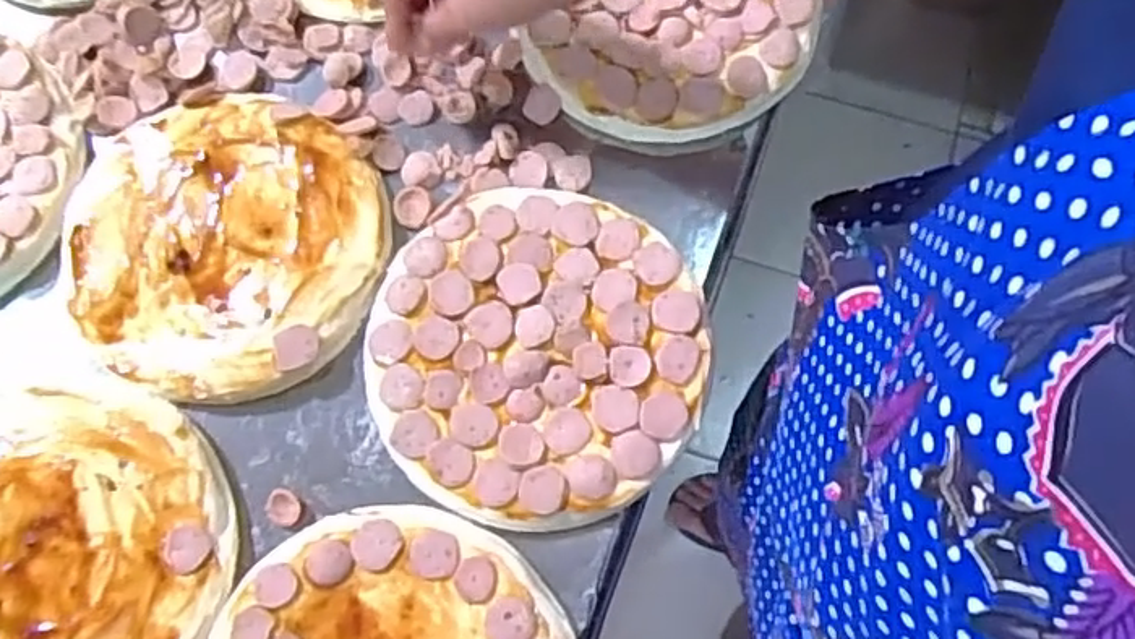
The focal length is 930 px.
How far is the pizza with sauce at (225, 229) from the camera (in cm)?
56.8
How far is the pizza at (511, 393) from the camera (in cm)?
54.1
